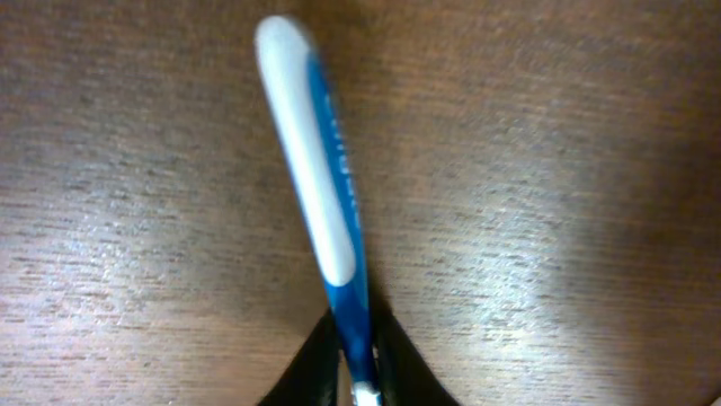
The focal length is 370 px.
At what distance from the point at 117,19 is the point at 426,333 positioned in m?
0.096

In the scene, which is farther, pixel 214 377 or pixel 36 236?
pixel 214 377

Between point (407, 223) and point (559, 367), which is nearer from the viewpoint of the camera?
point (407, 223)

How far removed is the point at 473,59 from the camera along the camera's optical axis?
0.217 feet

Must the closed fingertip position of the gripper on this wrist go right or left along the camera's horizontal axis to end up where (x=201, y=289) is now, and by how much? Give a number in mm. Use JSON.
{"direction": "left", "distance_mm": 39}

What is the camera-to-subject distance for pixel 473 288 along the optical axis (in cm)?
9.1

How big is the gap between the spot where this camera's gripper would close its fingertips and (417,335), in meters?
0.016

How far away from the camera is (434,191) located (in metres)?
0.078

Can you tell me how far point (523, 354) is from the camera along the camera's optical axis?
10.2 centimetres

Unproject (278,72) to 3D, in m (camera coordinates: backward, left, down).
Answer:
(-0.065, 0.015, -0.023)

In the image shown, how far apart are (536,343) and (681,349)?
41 millimetres

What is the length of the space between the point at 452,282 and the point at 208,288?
2.37 inches

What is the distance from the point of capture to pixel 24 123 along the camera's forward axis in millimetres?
71

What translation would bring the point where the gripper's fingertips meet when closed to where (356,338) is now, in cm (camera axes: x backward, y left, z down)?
(0.6, 0.0, -0.1)

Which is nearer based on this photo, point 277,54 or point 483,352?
point 277,54

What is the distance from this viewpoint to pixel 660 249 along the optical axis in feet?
0.280

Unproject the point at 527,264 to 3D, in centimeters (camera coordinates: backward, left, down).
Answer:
(-8.7, -4.0, 1.4)

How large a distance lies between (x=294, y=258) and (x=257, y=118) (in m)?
0.034

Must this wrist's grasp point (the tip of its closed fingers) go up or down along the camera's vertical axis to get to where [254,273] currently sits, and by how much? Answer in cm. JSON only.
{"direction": "up", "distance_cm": 1.7}

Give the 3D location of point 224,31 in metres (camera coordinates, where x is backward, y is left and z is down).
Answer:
(-0.064, 0.024, -0.030)

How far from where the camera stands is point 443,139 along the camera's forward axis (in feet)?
0.240

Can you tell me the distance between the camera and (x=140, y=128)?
0.236 feet

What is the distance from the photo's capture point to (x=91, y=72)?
0.067m

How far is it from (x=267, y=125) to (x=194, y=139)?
1.5 cm

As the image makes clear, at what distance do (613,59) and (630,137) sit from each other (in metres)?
0.017
